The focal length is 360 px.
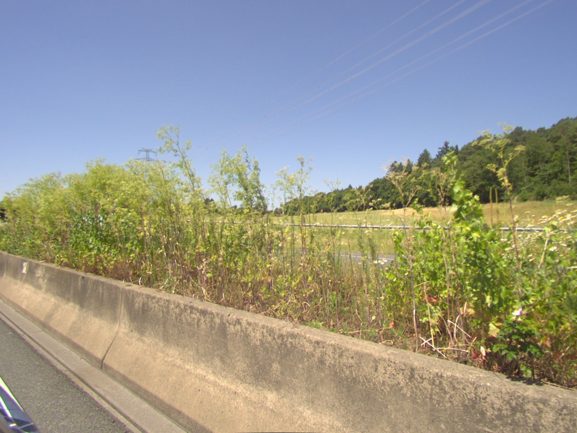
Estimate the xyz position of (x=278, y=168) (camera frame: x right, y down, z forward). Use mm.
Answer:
(-95, -472, 3632)

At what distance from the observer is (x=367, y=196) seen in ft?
7.49

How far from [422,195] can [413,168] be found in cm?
45

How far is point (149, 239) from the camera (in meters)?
4.65

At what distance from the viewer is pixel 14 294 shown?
21.4 ft

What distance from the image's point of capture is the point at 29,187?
7.87 m

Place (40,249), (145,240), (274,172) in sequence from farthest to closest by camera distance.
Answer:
(40,249) → (145,240) → (274,172)

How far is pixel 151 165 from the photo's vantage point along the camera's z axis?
4.01 m

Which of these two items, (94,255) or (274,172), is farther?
(94,255)

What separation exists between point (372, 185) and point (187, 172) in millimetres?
2207

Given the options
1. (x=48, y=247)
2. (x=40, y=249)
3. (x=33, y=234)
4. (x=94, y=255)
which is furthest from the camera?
(x=33, y=234)

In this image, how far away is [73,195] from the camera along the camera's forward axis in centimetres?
617

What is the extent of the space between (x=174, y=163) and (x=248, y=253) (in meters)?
1.36

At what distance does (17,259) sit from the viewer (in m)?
7.03

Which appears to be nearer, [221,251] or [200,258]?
[221,251]

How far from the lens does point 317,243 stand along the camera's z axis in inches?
137

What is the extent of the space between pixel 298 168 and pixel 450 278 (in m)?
9.39

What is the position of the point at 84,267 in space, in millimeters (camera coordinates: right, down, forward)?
(-2870, 702, 5026)

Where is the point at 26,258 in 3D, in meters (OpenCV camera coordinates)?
(-5.03, 0.78, 6.82)

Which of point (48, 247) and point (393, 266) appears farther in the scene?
point (393, 266)

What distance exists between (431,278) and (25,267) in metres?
10.2

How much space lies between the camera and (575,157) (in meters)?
79.9

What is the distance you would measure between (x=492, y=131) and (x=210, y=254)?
9.86 ft
